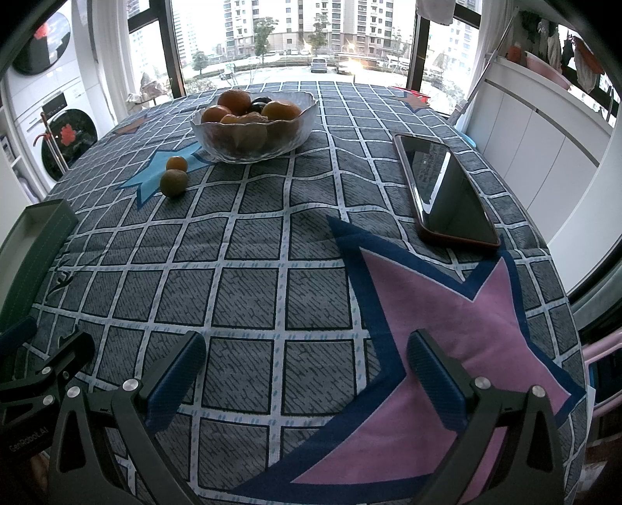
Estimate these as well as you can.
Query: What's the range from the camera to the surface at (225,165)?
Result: about 20.7 centimetres
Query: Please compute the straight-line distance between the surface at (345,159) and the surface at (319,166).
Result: about 2.6 centimetres
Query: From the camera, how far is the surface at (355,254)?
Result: about 13.5 centimetres
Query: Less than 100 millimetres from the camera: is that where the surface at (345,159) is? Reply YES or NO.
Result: NO
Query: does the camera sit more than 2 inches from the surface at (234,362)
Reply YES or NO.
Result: YES
